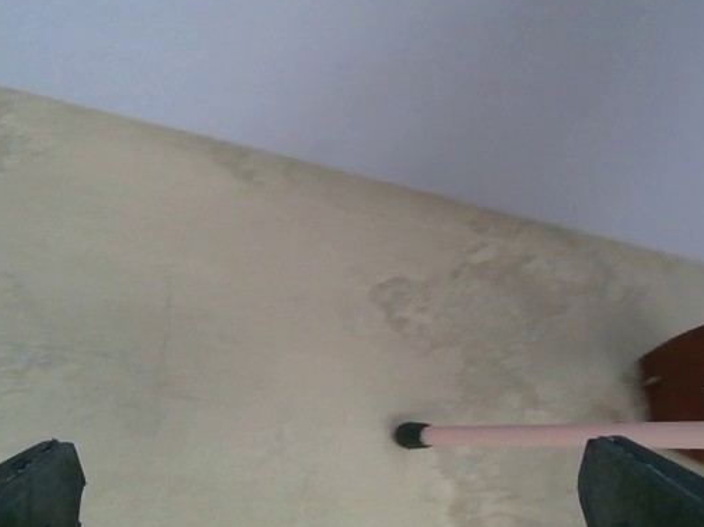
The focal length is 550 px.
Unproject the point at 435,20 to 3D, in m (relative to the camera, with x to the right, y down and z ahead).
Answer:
(0.075, -0.218, 0.498)

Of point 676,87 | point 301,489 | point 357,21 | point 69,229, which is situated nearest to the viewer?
point 301,489

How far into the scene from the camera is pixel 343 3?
0.478 m

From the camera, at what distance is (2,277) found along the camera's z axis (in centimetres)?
37.2

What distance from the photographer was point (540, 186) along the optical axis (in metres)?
0.659

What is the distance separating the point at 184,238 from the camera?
1.513 feet

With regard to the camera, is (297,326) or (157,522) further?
(297,326)

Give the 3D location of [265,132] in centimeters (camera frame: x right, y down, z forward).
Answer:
(-9.1, -13.6, 56.7)

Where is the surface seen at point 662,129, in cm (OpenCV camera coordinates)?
(33.8, -14.6, 61.3)

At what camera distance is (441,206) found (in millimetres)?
639

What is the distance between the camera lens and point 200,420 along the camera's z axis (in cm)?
36.1

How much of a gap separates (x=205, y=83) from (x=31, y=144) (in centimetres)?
16.5

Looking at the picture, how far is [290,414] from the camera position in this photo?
0.390 metres

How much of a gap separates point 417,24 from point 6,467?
0.501 metres

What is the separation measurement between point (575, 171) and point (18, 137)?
581mm

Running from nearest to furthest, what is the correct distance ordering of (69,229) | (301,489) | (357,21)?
1. (301,489)
2. (69,229)
3. (357,21)

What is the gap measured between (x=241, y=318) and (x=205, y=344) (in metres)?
0.040

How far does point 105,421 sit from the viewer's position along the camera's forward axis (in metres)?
0.336

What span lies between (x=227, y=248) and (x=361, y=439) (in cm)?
19.7

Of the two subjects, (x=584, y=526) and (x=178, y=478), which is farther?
(x=584, y=526)

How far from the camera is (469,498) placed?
40.0cm

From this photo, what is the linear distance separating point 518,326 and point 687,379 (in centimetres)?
15.5

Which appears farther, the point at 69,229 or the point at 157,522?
the point at 69,229
